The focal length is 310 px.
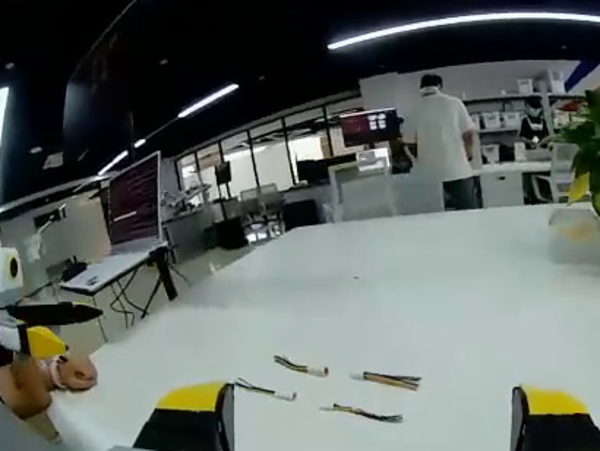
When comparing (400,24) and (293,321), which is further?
(400,24)

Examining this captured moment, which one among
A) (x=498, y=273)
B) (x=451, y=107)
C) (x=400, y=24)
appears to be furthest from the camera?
(x=400, y=24)

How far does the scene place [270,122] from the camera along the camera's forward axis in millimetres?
6059

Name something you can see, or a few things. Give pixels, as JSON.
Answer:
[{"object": "cables", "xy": [346, 409]}]

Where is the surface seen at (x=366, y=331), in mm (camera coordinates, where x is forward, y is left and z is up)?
(421, -93, -154)

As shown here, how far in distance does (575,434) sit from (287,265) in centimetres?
81.5

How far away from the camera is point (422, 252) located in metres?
0.691

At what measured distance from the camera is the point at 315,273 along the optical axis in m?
0.738

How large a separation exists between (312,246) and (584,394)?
0.868 meters

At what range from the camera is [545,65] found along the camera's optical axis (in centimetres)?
388.6

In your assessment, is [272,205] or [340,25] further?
[272,205]

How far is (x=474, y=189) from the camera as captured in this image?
239.3 cm

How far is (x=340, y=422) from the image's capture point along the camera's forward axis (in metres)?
0.262

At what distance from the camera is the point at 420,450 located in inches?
7.80

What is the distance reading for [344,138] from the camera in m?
3.415

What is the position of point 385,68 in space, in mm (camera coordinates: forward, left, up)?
(5206, -1470, 3041)

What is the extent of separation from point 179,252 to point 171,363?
15.659 feet

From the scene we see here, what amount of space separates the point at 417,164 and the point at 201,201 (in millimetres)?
4377
